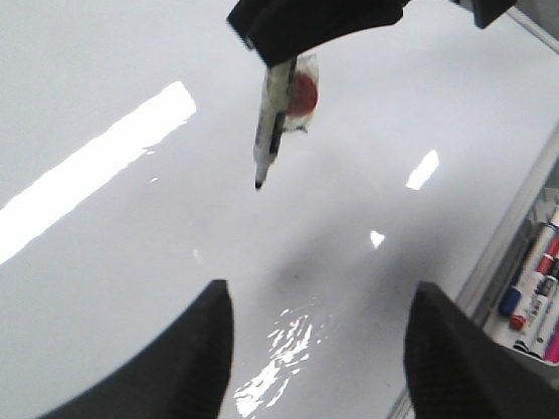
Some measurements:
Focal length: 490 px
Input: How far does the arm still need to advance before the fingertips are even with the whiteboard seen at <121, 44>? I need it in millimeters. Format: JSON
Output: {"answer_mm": 319}
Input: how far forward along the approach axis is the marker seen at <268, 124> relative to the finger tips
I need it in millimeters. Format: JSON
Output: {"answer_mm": 157}
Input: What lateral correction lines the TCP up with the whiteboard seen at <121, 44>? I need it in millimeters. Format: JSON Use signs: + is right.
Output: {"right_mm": -157}
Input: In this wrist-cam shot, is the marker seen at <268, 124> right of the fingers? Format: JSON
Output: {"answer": false}
